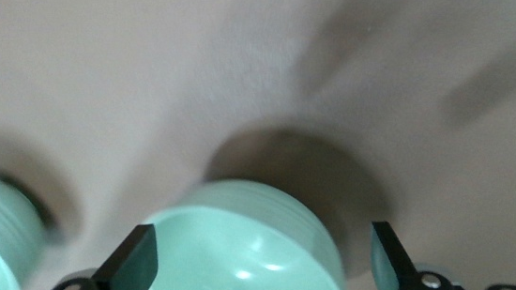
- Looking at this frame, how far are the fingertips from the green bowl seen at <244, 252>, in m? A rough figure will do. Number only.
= 0.11
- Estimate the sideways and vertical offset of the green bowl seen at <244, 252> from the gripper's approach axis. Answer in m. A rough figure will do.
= 0.02 to the left, 0.06 down
